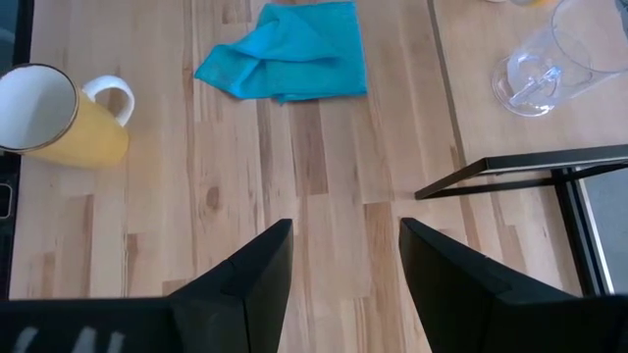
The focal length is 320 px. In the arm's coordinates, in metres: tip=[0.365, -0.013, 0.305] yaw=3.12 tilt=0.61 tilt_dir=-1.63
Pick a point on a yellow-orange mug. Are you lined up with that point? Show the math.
Yellow-orange mug: pixel (53, 140)
Where the gripper would land if lowered straight down: (322, 250)
Error right in the picture ≈ -0.273 m
Error up in the picture ≈ 0.102 m
Picture right, in the arm's axes = (cos(yaw), sin(yaw)) = (cos(3.12), sin(3.12)) = (-1.000, 0.022)
Picture up, in the arm's axes = (-sin(yaw), cos(yaw)) = (-0.022, -1.000)
Move = error right × picture right + error up × picture up = -0.273 × (-1.000, 0.022) + 0.102 × (-0.022, -1.000) = (0.271, -0.108) m
Target = tip + move = (0.365, -0.013) + (0.271, -0.108) = (0.636, -0.121) m
Length of the move = √(0.271² + (-0.108)²) = 0.292 m
Lined up (within 0.02 m)? 0.292 ≥ 0.02, so no
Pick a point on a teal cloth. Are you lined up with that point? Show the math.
Teal cloth: pixel (295, 62)
Where the gripper would land if lowered straight down: (322, 250)
Error right in the picture ≈ -0.040 m
Error up in the picture ≈ 0.257 m
Picture right, in the arm's axes = (cos(yaw), sin(yaw)) = (cos(3.12), sin(3.12)) = (-1.000, 0.022)
Picture up, in the arm's axes = (-sin(yaw), cos(yaw)) = (-0.022, -1.000)
Move = error right × picture right + error up × picture up = -0.040 × (-1.000, 0.022) + 0.257 × (-0.022, -1.000) = (0.034, -0.258) m
Target = tip + move = (0.365, -0.013) + (0.034, -0.258) = (0.399, -0.271) m
Length of the move = √(0.034² + (-0.258)²) = 0.260 m
Lined up (within 0.02 m)? 0.260 ≥ 0.02, so no
